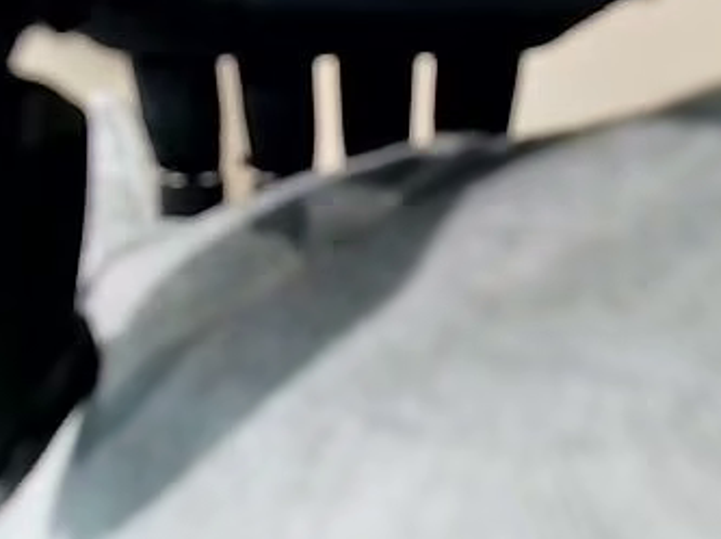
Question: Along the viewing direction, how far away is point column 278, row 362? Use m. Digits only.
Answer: 0.078

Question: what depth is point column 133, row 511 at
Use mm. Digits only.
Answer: 78

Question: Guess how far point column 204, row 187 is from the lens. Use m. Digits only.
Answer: 0.127

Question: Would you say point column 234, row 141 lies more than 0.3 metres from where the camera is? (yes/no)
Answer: no

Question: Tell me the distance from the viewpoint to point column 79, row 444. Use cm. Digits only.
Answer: 8.9

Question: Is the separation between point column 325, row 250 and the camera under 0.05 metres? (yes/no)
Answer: no

